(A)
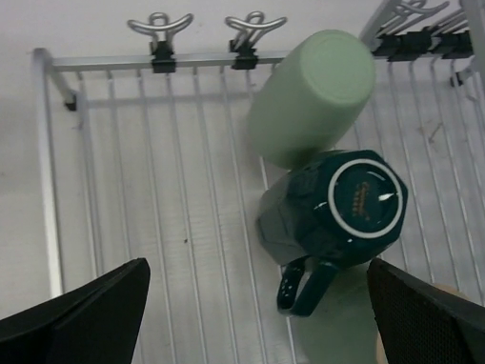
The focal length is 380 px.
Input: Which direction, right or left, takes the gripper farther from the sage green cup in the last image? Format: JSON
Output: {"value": "left"}
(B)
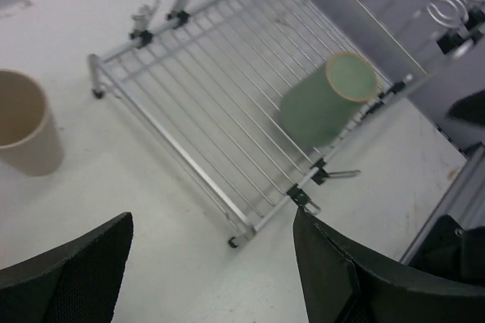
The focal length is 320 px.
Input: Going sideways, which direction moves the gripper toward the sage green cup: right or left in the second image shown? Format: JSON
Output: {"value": "right"}
